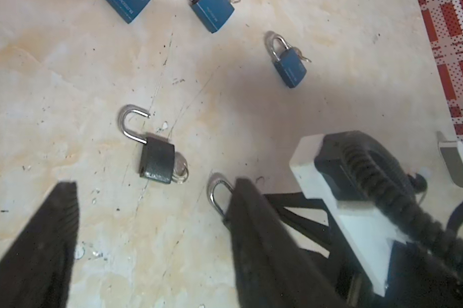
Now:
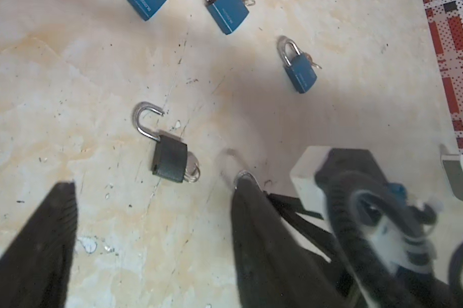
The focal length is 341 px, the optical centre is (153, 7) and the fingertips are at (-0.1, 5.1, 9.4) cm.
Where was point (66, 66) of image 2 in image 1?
[48, 73]
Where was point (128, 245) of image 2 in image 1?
[116, 249]
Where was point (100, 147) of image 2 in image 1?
[85, 152]
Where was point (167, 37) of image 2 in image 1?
[151, 39]
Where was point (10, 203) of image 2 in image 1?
out of view
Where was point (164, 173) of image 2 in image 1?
[152, 175]
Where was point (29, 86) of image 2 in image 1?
[11, 95]
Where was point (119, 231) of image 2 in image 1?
[107, 236]
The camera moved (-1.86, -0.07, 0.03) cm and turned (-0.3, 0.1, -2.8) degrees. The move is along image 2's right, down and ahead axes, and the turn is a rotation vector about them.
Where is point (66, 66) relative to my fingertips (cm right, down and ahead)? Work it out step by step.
In image 1: (48, 73)
Lens distortion: small
Without the rotation = (48, 73) rotated by (0.3, -0.1, 2.8) degrees = (44, 66)
Shift in x = 44 - 66 = -22 px
Pixels from centre = 44 - 153 = -109 px
Depth = (focal length * move right - pixels from centre * move ahead) / shift = (341 * (-1.86) - (-109) * 0.03) / (-22) = (-634.26 - (-3.27)) / (-22) = -630.99 / (-22) = 28.7 cm
Right of the camera ~ -7.3 cm
Down from the camera ~ 4.6 cm
Offset = (right, down, depth) - fingertips = (-7.3, 4.6, 28.7) - (-0.1, 5.1, 9.4) = (-7.2, -0.5, 19.3) cm
Between the fingers? no
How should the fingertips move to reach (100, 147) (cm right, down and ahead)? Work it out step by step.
In image 1: (85, 152)
Lens distortion: small
Without the rotation = (85, 152) rotated by (0.3, -0.1, 2.8) degrees = (78, 146)
Shift in x = 78 - 100 = -22 px
Pixels from centre = 78 - 153 = -75 px
Depth = (focal length * move right - pixels from centre * move ahead) / shift = (341 * (-1.86) - (-75) * 0.03) / (-22) = (-634.26 - (-2.25)) / (-22) = -632.01 / (-22) = 28.7 cm
Right of the camera ~ -4.5 cm
Down from the camera ~ 11.0 cm
Offset = (right, down, depth) - fingertips = (-4.5, 11.0, 28.7) - (-0.1, 5.1, 9.4) = (-4.4, 5.9, 19.3) cm
Between the fingers? no
